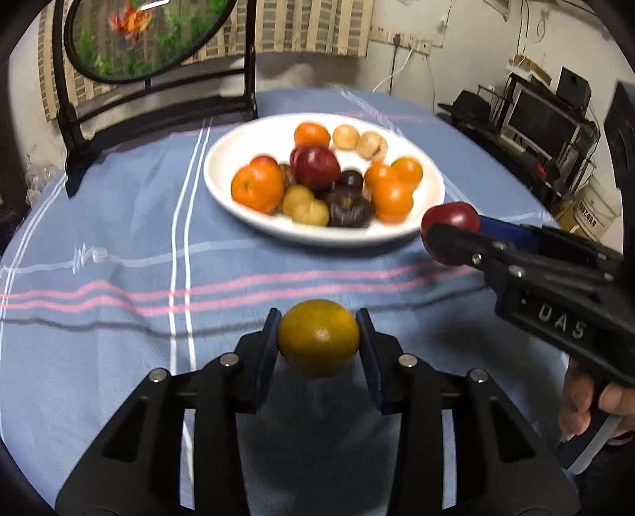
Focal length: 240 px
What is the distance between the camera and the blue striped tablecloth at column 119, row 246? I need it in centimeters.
17.7 centimeters
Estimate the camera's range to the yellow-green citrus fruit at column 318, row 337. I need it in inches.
3.7 inches
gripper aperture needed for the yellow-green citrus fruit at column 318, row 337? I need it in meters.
0.035 meters
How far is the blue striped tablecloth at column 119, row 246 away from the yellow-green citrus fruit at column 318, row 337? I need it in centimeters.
21.2 centimeters
